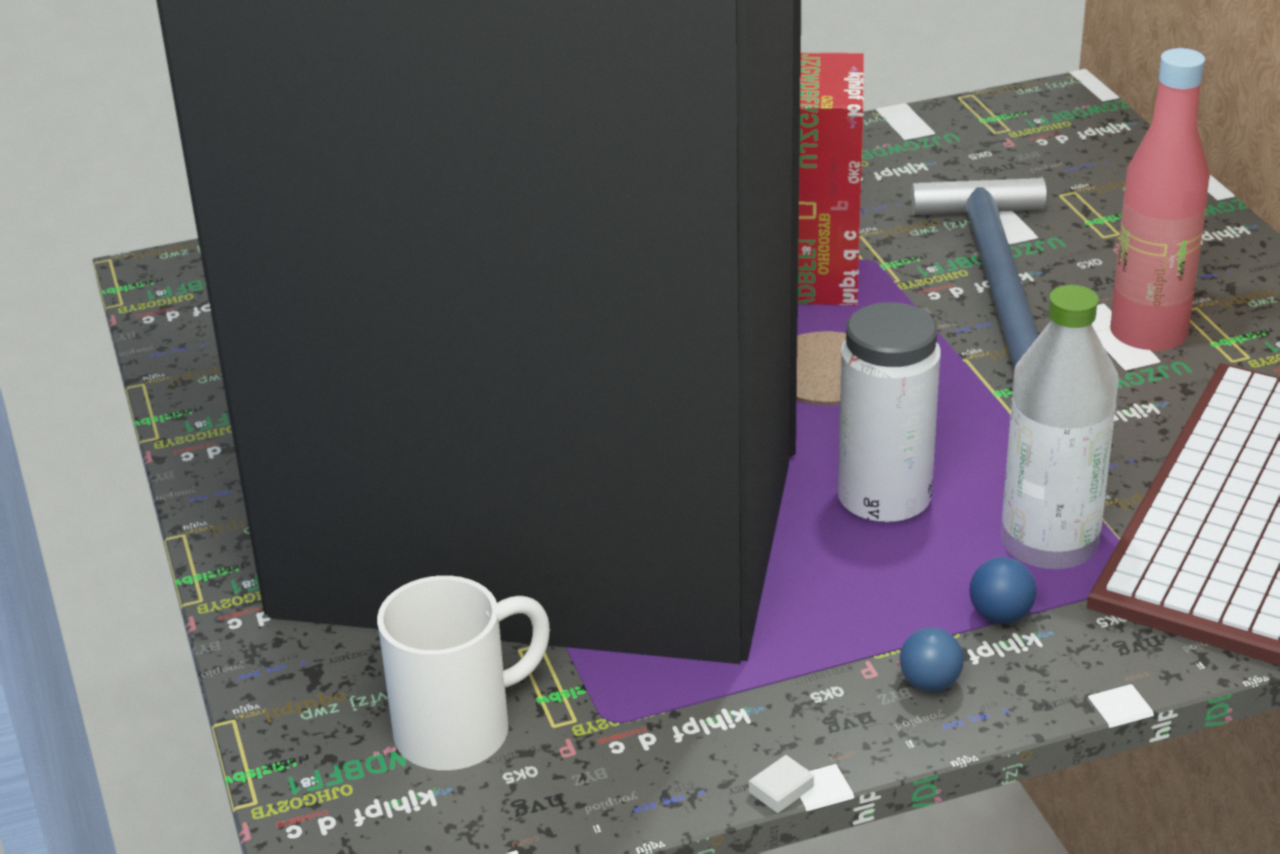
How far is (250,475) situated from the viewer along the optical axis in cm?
134.3

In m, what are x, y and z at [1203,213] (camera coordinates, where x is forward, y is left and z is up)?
(1.585, -0.417, 0.158)

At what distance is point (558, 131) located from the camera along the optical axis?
1.161 metres

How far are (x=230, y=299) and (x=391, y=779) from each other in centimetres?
30.3

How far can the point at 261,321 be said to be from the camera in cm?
127.2

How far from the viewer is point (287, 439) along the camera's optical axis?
132.1 centimetres

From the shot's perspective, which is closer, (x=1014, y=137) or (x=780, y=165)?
(x=780, y=165)

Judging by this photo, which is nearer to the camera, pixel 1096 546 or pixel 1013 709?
pixel 1013 709

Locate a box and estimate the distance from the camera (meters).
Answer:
(830, 177), 1.637 meters

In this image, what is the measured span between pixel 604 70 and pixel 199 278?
0.728m

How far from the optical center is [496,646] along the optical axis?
4.170 ft

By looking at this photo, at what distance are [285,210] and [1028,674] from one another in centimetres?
54.1

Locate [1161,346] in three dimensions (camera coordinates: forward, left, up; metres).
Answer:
(1.637, -0.399, 0.062)

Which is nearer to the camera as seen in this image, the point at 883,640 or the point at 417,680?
the point at 417,680

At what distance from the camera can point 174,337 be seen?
169.9cm

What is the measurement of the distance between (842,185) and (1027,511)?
34.8 centimetres

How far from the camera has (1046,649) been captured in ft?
4.478

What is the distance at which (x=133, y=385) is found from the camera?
1.645 m
